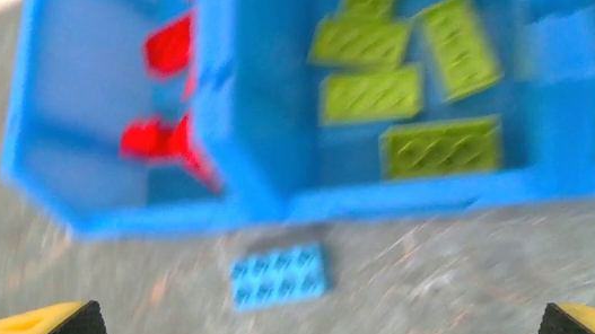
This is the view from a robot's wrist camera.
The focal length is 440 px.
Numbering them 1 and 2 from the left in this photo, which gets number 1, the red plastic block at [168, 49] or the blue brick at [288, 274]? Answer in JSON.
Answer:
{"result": "the red plastic block"}
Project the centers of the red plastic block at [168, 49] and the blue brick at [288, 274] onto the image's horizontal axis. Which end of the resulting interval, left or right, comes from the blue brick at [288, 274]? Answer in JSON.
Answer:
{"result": "right"}
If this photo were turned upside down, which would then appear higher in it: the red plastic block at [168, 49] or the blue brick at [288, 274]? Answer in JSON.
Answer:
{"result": "the blue brick"}
